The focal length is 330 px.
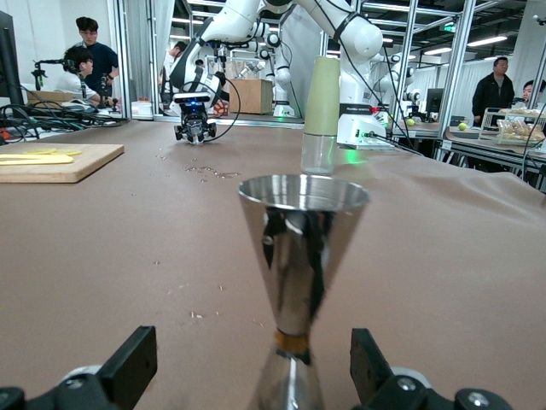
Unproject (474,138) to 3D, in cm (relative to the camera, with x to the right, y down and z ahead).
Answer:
(121.7, -42.7, 201.0)

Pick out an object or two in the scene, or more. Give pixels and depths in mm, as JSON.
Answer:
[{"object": "shiny steel jigger", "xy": [304, 248], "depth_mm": 105}, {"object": "green sleeve", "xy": [322, 111], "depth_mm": 669}]

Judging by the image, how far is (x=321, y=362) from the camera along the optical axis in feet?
0.631

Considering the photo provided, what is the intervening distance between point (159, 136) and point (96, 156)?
0.584 meters

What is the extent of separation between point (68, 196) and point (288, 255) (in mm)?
463

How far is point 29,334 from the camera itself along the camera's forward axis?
20.1 centimetres

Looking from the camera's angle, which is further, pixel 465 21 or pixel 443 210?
pixel 465 21

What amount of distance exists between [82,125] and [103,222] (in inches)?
48.02

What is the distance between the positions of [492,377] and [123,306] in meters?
0.238

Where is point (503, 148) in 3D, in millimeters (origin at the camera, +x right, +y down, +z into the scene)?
(1098, -291, 1580)

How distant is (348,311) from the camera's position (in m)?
0.242

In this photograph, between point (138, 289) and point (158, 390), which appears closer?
point (158, 390)

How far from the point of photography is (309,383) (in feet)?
0.462

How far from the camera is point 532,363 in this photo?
0.200 meters

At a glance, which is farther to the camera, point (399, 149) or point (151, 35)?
point (151, 35)

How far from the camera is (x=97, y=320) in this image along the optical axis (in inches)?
8.49

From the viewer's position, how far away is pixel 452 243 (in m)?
0.376

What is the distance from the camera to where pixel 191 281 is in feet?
0.884
